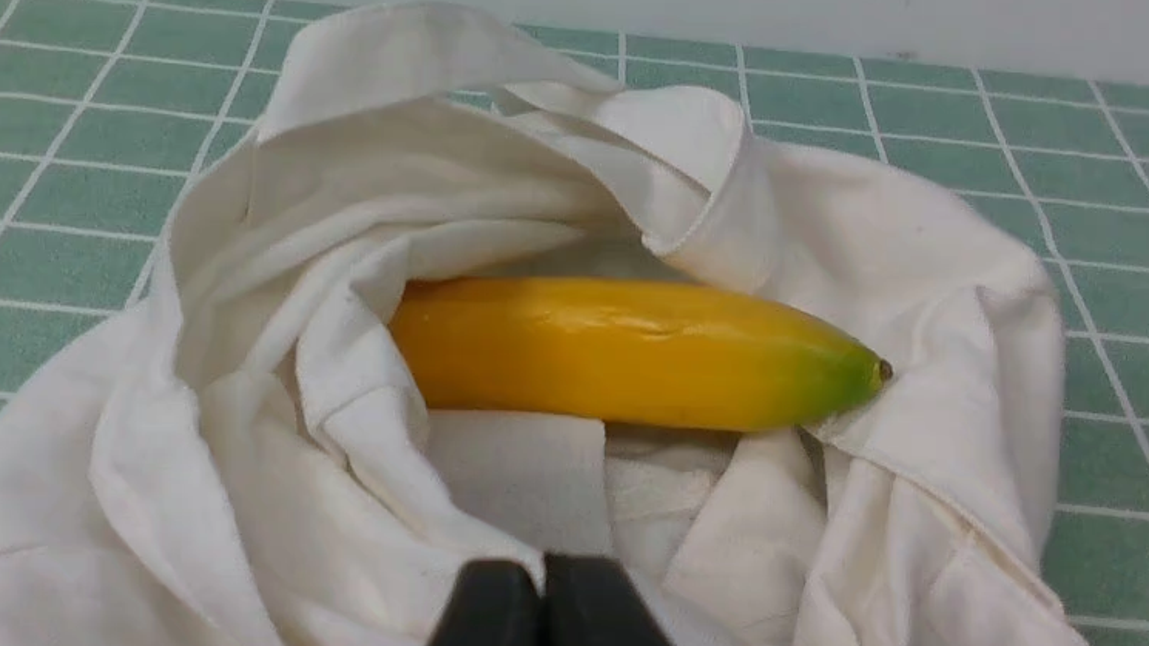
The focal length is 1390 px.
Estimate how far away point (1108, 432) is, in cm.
38.9
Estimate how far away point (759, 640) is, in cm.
28.5
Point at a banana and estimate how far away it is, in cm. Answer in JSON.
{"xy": [648, 353], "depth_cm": 32.1}
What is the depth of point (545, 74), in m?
0.347
